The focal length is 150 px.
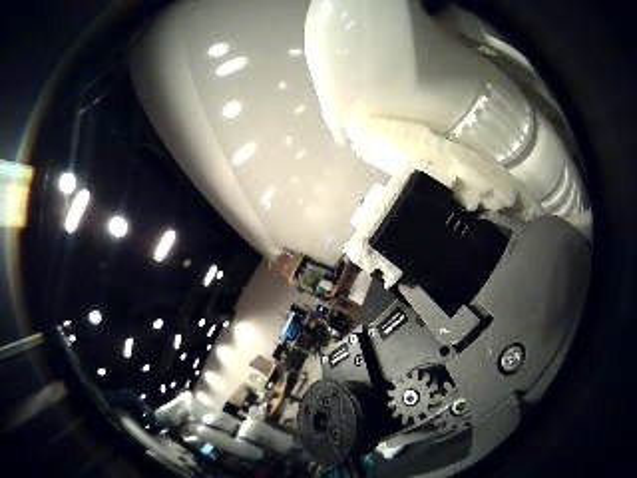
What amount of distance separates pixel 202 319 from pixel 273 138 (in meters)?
5.958

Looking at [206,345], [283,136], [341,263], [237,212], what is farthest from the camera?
[206,345]

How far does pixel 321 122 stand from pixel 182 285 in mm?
4854

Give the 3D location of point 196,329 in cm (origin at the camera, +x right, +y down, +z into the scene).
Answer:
(-420.2, 326.3, 381.0)

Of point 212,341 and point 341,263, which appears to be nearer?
point 341,263

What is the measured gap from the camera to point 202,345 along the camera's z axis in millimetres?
4162

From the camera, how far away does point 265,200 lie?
1.496m

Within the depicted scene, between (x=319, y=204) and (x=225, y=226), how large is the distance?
13.643 feet

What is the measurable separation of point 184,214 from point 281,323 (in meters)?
5.054

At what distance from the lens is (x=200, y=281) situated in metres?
3.712

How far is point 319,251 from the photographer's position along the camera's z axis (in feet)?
6.877

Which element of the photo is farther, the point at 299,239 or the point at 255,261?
the point at 255,261

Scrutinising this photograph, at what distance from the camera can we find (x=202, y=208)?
3.214 meters

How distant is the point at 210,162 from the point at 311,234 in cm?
170.8

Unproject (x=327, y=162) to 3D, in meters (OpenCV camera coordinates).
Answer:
(0.058, -0.393, 0.757)

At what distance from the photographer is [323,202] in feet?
3.578

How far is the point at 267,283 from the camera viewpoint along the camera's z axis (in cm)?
629.6

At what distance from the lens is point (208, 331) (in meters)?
4.421

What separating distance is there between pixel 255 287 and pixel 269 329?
6.227 ft

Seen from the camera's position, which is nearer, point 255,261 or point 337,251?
point 337,251

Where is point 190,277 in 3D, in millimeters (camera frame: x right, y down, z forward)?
(-3531, 1164, 3366)

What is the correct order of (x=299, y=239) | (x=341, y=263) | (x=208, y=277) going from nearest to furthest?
1. (x=341, y=263)
2. (x=299, y=239)
3. (x=208, y=277)

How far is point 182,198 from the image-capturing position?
2593 millimetres
